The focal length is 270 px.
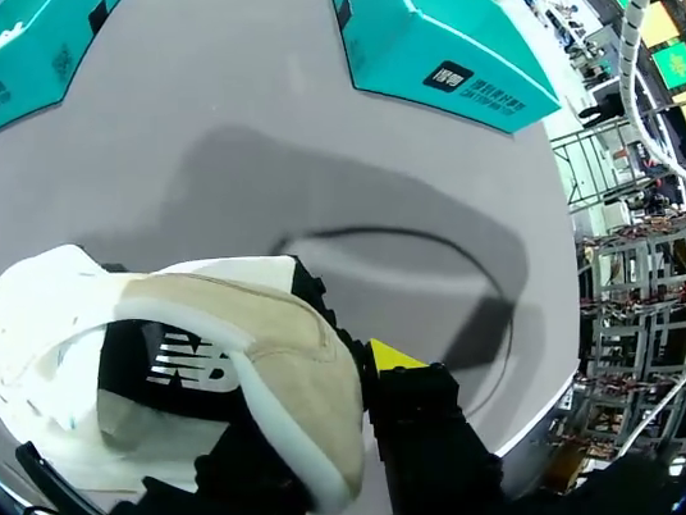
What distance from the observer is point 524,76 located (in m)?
0.251

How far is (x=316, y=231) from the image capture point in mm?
264

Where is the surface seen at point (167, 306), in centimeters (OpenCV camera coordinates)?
(-5.1, 1.5, 6.6)

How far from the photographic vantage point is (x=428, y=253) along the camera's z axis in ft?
1.026

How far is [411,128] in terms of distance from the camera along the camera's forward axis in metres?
0.328

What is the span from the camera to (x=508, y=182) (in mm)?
406

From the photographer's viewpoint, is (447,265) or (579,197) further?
(579,197)

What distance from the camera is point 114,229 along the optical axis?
0.614 feet

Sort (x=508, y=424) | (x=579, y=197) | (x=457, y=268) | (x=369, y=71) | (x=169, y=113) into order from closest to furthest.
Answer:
(x=169, y=113), (x=369, y=71), (x=457, y=268), (x=508, y=424), (x=579, y=197)

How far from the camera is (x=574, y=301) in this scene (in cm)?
49.9

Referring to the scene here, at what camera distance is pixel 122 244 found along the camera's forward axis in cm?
19.0

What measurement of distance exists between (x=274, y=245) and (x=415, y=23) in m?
0.265

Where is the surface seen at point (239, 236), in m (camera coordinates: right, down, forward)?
(-0.094, -0.019, 0.235)

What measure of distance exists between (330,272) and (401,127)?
8.35 inches

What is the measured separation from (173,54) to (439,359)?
50.7cm

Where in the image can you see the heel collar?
(278,359)

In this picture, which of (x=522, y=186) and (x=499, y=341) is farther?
(x=522, y=186)

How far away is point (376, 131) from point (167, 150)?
0.791ft
